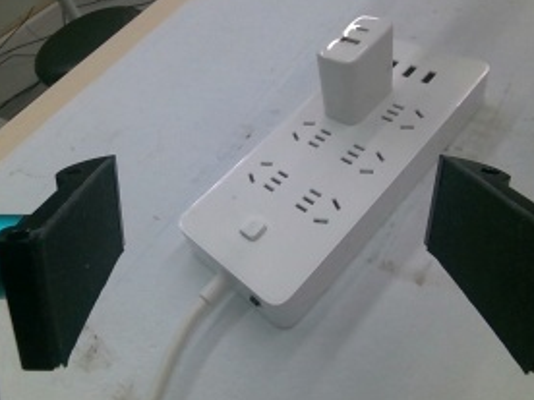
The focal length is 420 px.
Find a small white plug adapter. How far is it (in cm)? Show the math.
Location: (356, 57)
Edge pixels: (355, 20), (355, 122)
Size in the image = 122 − 20 = 102 px
Physical size ≈ 6.2 cm
Distance = focal length × physical size / size in the image = 420 × 6.2 / 102 = 25.5 cm
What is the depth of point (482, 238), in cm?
8.5
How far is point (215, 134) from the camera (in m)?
0.34
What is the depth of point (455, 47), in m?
0.34
